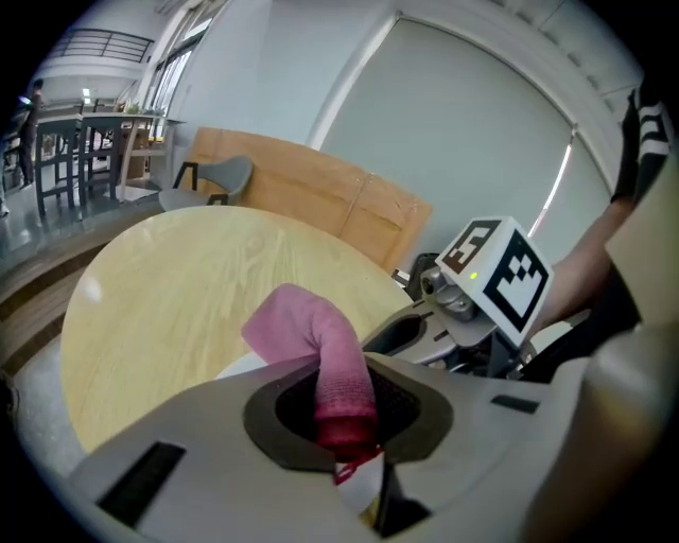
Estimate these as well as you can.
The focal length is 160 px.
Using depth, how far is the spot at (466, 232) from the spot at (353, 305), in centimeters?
Approx. 19.5 cm.
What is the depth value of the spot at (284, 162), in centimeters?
Approx. 86.3 cm.
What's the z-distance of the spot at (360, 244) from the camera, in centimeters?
Approx. 95.0 cm.
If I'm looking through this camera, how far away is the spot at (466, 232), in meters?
Approx. 0.123 m.
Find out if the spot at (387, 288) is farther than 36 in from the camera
No.
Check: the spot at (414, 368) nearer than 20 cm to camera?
Yes.
